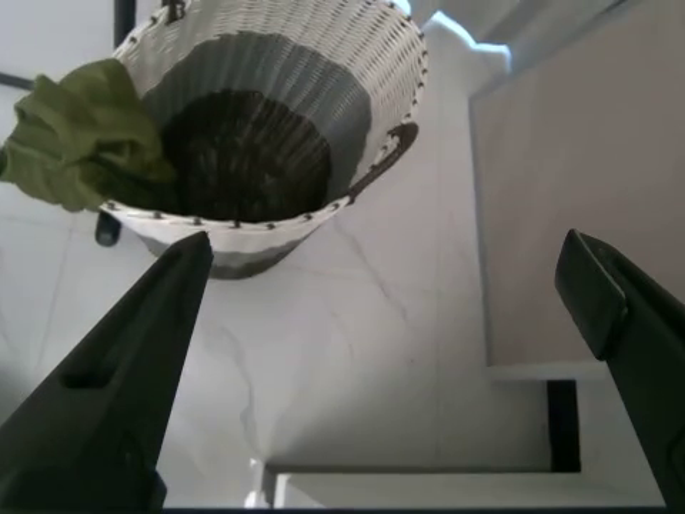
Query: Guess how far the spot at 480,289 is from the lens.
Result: About 122.3 centimetres.
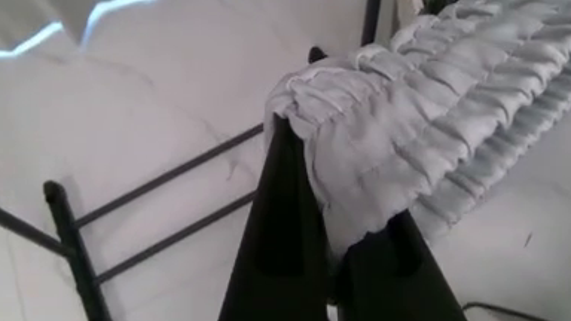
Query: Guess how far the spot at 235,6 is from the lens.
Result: About 134.0 centimetres.
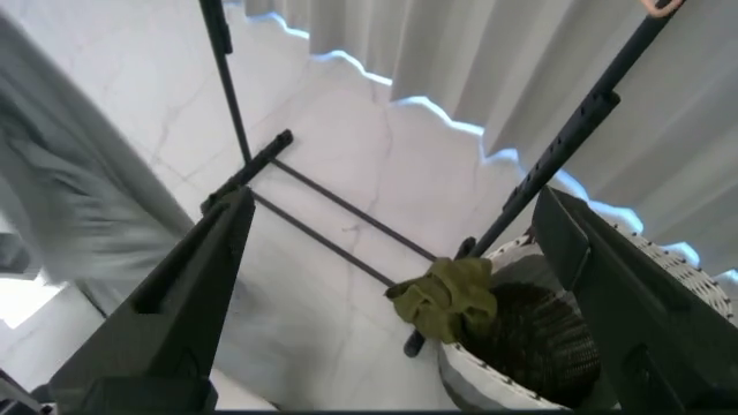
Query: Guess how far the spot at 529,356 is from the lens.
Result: About 96.8 centimetres.
